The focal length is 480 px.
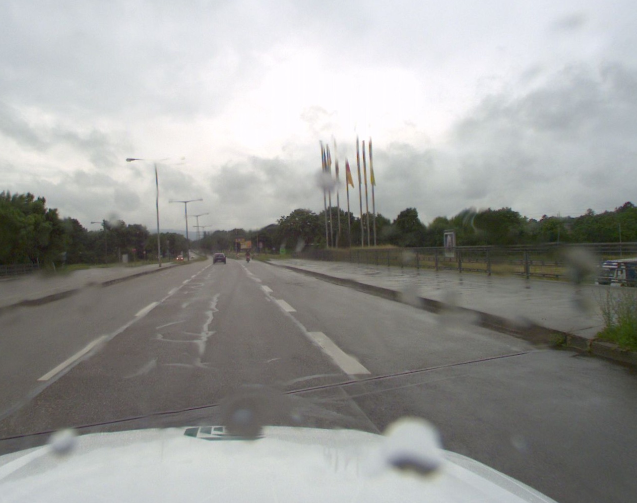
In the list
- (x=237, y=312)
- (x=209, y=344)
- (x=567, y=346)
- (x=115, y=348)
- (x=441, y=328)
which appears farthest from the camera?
(x=237, y=312)

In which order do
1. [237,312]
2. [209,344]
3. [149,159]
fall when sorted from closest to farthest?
1. [209,344]
2. [237,312]
3. [149,159]

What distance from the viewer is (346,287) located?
18013 mm

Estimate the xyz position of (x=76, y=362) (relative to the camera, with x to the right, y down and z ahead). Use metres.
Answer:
(-3.21, 1.46, 5.87)

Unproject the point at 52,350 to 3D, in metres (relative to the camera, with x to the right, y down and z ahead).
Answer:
(-3.86, 1.43, 6.38)

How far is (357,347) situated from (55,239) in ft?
180

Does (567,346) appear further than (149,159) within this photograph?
No

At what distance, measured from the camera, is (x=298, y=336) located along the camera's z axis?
8.03m

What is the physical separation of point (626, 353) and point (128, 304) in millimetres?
10780

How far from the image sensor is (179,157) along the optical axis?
1712 inches

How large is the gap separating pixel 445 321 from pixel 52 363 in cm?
700

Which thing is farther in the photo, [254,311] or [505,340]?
[254,311]

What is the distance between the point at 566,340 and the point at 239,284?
14252 millimetres

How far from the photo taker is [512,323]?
913 centimetres

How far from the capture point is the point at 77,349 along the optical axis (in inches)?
260

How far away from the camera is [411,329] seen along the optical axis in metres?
8.86

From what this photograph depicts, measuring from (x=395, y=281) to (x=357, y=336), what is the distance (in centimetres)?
972

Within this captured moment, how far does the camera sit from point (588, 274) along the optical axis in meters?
14.3

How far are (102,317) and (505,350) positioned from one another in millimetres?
7830

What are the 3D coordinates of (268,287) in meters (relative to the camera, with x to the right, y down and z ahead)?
(-2.05, 1.37, 18.69)

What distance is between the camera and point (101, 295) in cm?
1538

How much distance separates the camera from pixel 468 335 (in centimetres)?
830
